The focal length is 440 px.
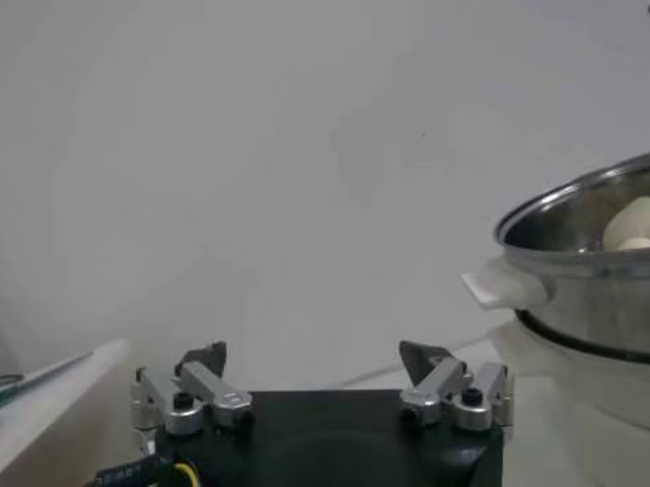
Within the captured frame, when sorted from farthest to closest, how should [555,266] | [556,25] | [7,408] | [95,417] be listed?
[95,417] → [556,25] → [7,408] → [555,266]

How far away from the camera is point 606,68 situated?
62.0 cm

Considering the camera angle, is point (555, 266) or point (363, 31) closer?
point (555, 266)

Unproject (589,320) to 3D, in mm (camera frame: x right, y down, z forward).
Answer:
(172, 51, 295)

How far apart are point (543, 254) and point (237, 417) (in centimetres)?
24.0

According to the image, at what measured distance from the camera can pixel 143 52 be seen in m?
0.621

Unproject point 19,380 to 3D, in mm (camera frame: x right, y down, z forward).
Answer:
(-438, 196, 584)

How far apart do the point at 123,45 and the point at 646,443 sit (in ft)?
2.412

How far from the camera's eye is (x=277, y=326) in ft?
2.238

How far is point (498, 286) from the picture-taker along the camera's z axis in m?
0.342

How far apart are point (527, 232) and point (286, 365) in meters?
0.422

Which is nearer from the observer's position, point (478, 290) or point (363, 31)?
point (478, 290)

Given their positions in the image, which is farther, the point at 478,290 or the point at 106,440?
the point at 106,440

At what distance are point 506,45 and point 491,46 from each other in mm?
19

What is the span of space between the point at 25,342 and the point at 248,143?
19.65 inches

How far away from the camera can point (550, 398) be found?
49.7cm

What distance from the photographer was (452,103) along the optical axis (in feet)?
2.072

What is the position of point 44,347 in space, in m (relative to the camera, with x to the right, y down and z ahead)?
(-0.469, 0.173, 0.686)

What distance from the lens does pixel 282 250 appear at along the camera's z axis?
26.12 inches

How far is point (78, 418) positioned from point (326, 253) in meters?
0.512

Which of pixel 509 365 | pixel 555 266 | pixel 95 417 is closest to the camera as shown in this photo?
pixel 555 266

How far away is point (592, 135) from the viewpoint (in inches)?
24.98

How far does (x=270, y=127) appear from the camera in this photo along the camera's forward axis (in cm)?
63.6
